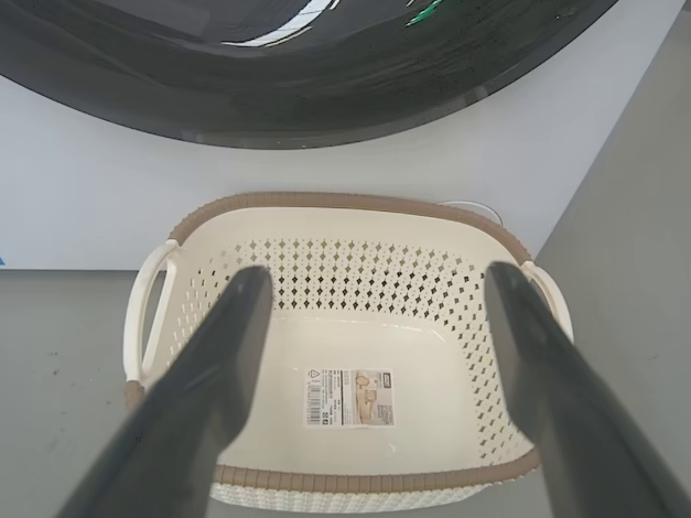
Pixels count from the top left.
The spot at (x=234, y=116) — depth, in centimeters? 33.1 cm
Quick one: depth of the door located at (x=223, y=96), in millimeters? 320 mm
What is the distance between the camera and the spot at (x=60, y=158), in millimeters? 405 mm
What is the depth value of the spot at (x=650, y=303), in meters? 0.590 m
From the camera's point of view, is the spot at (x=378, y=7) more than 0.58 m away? no
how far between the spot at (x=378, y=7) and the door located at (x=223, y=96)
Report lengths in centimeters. 10.5 cm
